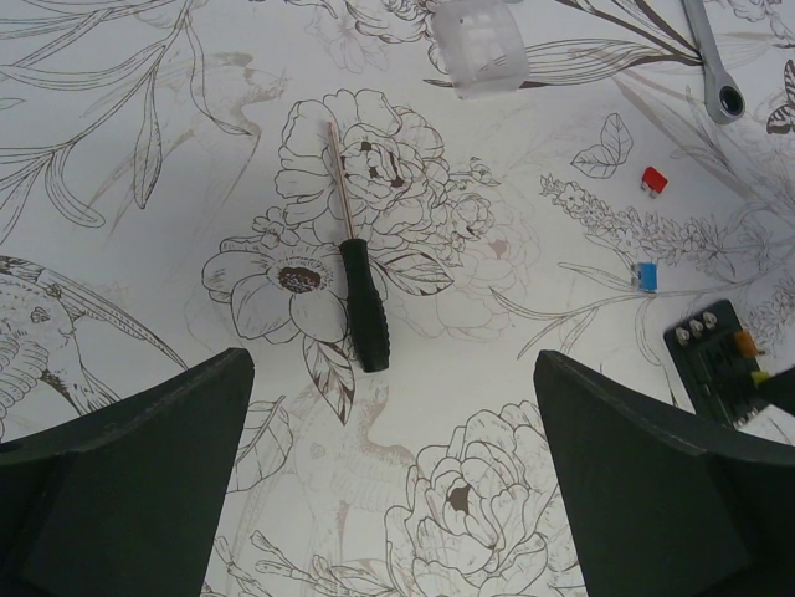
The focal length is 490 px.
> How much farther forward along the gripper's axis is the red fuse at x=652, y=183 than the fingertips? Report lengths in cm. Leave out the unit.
21.7
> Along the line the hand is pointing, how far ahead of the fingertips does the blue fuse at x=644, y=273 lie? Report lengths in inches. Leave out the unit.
6.1
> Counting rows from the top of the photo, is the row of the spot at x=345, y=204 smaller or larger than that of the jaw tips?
smaller
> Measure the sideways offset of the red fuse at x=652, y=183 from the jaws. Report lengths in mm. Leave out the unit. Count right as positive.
+197
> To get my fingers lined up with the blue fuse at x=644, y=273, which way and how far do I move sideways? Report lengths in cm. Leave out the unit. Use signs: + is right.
+18.2
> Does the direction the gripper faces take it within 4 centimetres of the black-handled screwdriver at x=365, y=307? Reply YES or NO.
NO
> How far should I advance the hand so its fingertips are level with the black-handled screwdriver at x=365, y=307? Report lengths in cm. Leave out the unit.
8.4
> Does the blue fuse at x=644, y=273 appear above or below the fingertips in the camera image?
above
